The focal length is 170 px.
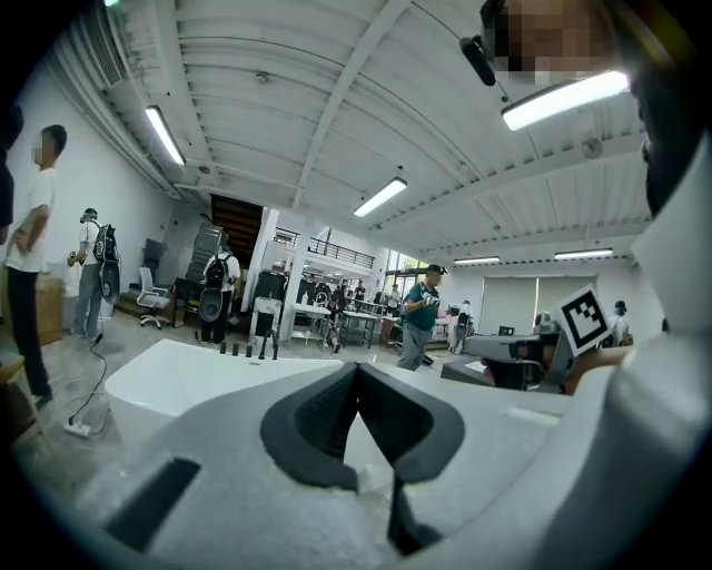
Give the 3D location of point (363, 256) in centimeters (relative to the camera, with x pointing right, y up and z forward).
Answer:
(19.6, 71.6, 484.1)

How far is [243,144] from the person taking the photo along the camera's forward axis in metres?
1.728

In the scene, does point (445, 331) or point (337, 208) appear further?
point (445, 331)

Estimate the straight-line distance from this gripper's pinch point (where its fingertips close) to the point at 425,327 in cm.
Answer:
205.9

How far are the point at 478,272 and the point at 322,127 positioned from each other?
5517 millimetres

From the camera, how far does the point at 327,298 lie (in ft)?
12.788

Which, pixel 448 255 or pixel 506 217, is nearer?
pixel 506 217

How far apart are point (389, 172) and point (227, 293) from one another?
321.0cm

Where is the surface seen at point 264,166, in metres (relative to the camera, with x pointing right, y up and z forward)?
(-1.535, 1.912, 2.269)

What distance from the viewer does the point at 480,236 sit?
3.447m

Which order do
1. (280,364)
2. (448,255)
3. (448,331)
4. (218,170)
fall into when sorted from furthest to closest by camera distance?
(448,331)
(448,255)
(218,170)
(280,364)

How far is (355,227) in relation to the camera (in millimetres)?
4151

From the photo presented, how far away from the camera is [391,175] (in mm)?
2286

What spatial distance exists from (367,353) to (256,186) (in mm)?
4411

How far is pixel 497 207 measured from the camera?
2.266 metres

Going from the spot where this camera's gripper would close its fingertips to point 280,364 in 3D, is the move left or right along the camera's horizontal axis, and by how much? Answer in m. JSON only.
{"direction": "left", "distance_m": 0.588}

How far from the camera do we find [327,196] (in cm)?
314.1

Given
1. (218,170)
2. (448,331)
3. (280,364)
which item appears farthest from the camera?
(448,331)

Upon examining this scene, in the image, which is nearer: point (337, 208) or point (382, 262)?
point (337, 208)

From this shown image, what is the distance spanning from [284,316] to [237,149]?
3149 millimetres

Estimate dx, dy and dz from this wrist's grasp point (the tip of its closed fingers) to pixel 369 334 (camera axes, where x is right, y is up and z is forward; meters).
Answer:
(0.342, -1.342, 4.138)

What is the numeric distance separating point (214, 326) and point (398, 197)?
3.930 metres

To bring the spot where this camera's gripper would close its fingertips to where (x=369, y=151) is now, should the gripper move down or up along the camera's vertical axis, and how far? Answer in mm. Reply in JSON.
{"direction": "up", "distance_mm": 1752}

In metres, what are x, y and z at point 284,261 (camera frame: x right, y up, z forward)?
(-1.943, 0.541, 4.295)

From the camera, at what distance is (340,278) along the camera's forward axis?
15.637ft

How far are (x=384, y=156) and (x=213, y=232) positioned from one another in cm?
383.3

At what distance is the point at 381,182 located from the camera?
248.5 centimetres
